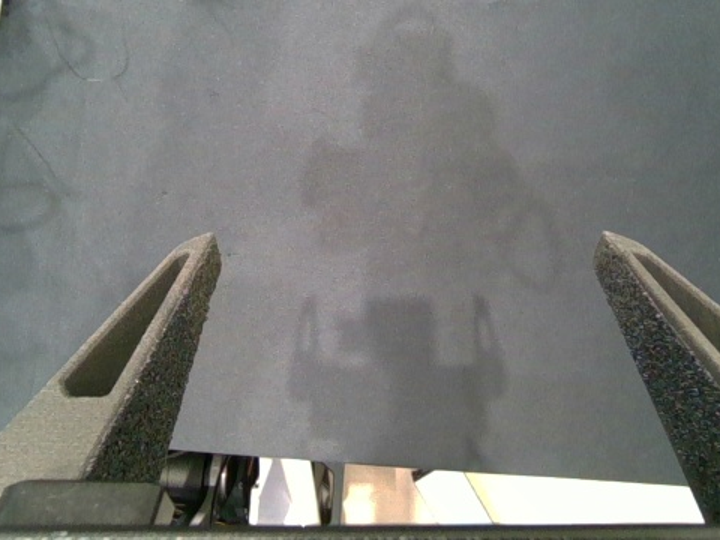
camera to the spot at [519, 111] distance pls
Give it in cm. 30.8 cm.
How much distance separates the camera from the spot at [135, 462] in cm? 8.0 cm.
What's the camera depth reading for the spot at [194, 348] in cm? 10.9 cm.
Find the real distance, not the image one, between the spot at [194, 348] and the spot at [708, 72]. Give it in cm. 35.6 cm.
